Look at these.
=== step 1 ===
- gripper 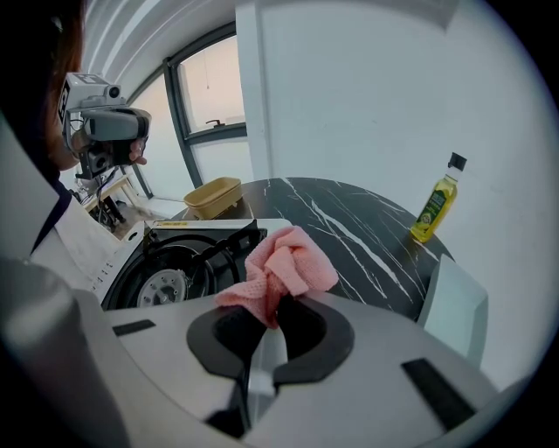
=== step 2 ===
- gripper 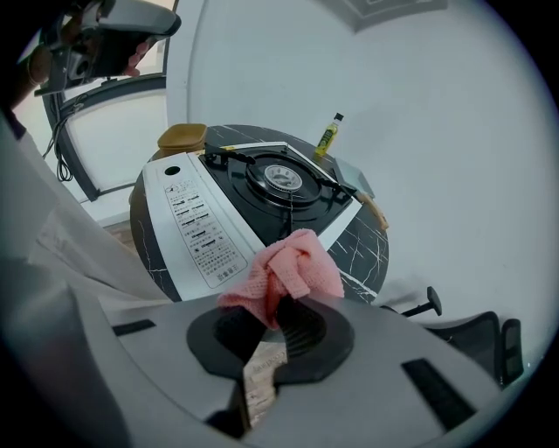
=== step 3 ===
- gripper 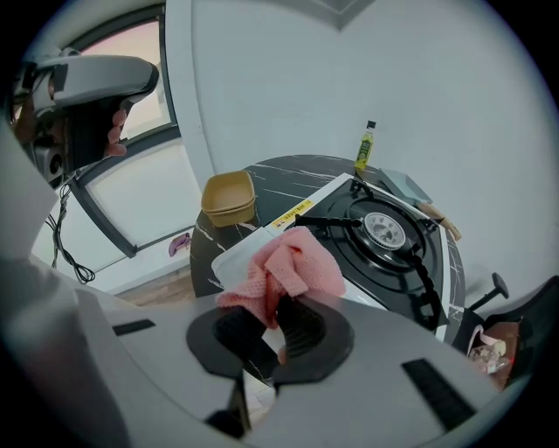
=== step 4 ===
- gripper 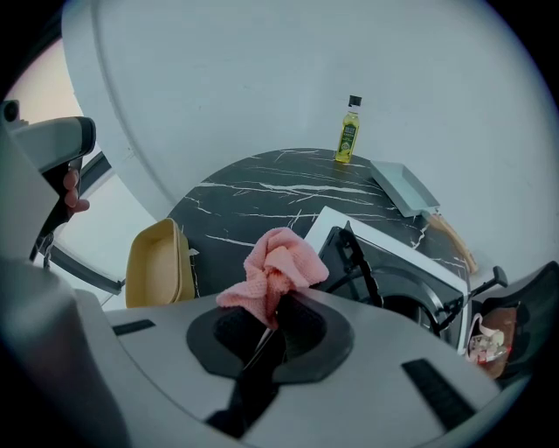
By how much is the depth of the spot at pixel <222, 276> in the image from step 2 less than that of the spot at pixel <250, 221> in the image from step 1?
0.084 m
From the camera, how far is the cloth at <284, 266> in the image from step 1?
approx. 0.094 m
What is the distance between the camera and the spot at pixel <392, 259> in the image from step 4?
approx. 0.116 m
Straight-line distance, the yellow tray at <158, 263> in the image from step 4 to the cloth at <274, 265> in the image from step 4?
approx. 0.259 m
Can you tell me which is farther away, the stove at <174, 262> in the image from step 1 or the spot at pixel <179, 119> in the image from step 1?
the spot at pixel <179, 119> in the image from step 1
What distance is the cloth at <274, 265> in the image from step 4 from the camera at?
approx. 0.094 m
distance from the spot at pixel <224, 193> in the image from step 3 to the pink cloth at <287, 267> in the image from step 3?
approx. 0.323 m
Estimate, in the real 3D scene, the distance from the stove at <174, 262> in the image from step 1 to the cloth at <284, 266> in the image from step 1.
approx. 0.140 m
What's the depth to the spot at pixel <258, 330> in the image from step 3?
approx. 0.085 m
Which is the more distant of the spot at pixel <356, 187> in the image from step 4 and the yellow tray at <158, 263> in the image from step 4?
the spot at pixel <356, 187> in the image from step 4
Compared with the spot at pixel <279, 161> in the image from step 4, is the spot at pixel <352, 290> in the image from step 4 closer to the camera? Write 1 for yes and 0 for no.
1
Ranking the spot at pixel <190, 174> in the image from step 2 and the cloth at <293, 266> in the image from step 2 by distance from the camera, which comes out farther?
the spot at pixel <190, 174> in the image from step 2
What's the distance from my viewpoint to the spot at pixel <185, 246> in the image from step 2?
approx. 0.107 m
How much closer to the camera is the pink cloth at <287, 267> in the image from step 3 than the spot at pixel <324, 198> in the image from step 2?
0.123 m
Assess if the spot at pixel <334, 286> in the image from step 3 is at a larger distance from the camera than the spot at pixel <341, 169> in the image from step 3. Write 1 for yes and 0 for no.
0
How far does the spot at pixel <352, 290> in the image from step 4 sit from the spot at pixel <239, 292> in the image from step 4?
approx. 0.097 m
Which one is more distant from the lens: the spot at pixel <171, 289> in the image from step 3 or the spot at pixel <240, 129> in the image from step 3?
the spot at pixel <171, 289> in the image from step 3
